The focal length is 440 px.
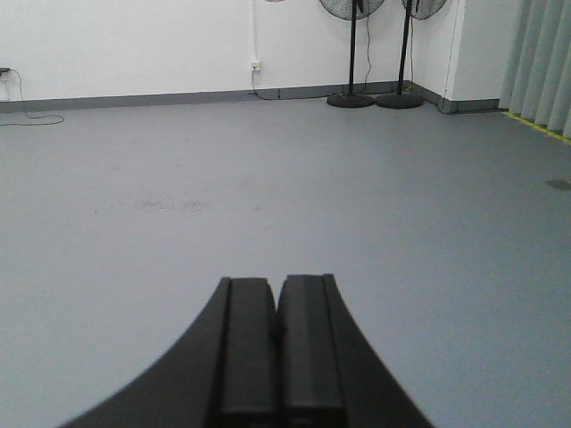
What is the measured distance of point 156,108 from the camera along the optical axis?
354.1 cm

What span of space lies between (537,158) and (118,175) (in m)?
2.312

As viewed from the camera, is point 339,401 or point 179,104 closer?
point 339,401

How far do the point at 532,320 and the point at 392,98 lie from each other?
249.5cm

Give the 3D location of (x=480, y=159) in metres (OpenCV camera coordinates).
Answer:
(1.145, -0.207, 2.476)

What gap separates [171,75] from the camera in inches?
140.36

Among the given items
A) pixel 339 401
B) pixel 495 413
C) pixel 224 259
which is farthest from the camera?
pixel 224 259

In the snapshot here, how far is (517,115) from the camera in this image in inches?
123.97

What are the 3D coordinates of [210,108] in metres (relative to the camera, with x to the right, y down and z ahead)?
(-0.520, -0.700, 3.510)

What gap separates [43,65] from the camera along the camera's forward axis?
3395 millimetres

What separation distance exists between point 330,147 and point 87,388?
1.917 meters

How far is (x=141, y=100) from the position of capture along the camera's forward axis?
3.605m

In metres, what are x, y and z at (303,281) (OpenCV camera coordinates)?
(0.009, 0.027, 0.140)

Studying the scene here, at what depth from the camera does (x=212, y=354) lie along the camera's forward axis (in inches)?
4.12

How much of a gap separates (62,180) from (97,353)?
1.355 meters

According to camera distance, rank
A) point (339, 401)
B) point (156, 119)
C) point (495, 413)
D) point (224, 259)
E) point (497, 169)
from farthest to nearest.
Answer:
point (156, 119), point (497, 169), point (224, 259), point (495, 413), point (339, 401)

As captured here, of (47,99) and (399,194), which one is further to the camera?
(47,99)

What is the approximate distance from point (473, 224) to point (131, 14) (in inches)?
111.22

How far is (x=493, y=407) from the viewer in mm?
1085

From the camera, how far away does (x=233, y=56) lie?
3.569m

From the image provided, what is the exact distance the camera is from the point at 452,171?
2335 mm

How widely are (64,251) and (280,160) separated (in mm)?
1230

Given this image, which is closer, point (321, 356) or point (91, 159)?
point (321, 356)
